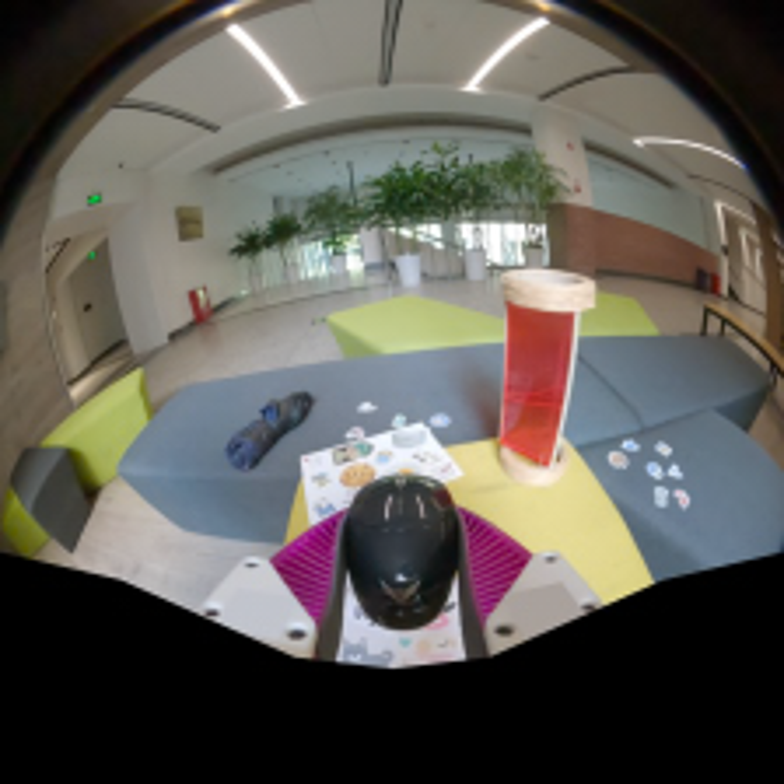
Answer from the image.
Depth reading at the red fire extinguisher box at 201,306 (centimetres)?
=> 439.2 centimeters.
